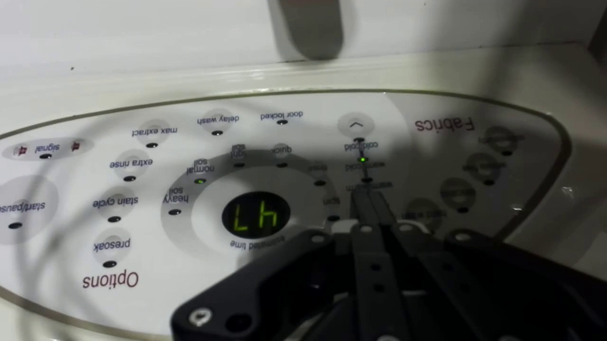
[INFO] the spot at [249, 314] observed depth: 87 millimetres
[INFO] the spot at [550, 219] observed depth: 175 millimetres
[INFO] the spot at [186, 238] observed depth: 170 millimetres
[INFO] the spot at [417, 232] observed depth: 125 millimetres
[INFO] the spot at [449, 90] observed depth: 215 millimetres
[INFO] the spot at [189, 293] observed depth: 159 millimetres
